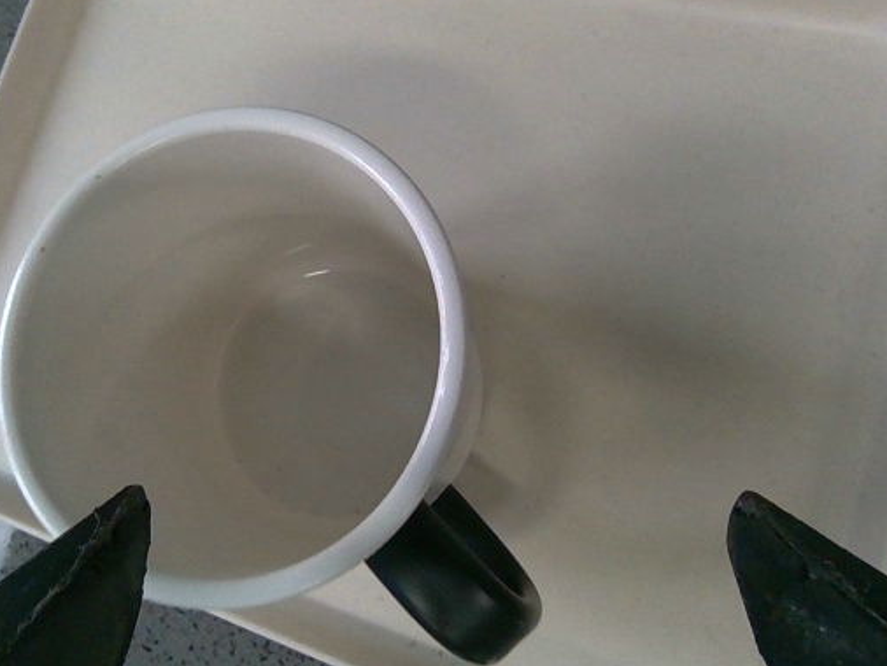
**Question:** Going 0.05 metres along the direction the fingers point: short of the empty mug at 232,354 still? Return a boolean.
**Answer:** True

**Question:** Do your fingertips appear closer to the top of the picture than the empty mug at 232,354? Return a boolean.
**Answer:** False

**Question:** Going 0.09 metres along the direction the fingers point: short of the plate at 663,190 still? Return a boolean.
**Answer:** True

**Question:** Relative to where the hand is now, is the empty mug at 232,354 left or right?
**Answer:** Left

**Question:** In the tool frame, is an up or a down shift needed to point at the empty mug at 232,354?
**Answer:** Down

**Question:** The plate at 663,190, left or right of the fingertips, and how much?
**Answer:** Right by 0.074 metres

